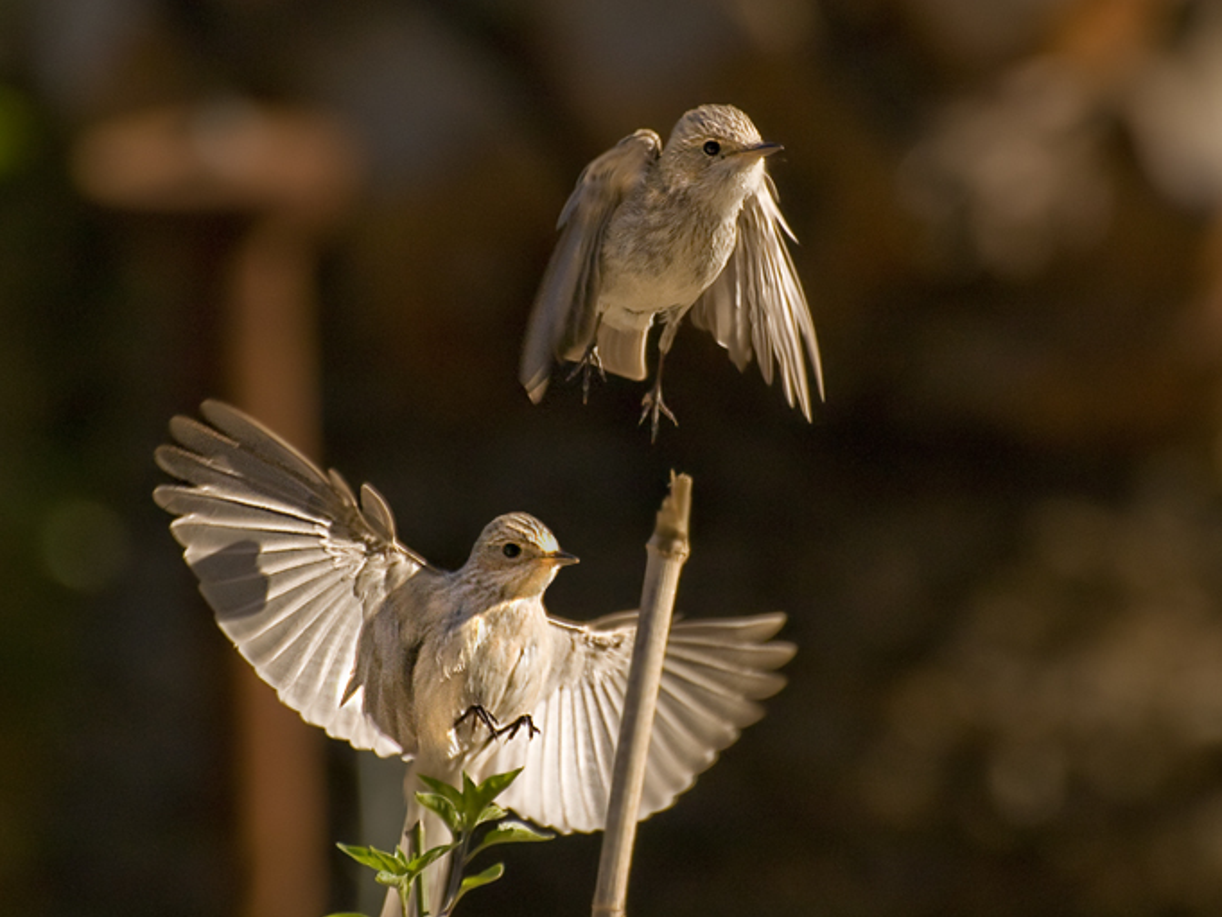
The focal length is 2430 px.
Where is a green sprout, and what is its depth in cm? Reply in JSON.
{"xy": [417, 876], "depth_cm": 71.1}
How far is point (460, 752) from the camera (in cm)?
75.6
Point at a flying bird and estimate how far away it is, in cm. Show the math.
Location: (444, 634)
Endpoints: (153, 494), (707, 763)
Apparent size = sqrt((707 - 153)**2 + (763 - 494)**2) = 616 px
Physical size ~ 19.1 cm
Depth = focal length * physical size / apparent size = 2430 * 19.1 / 616 = 75.3 cm
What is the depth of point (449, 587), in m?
0.755
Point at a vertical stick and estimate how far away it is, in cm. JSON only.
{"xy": [636, 747], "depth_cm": 67.7}
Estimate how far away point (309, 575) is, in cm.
75.3
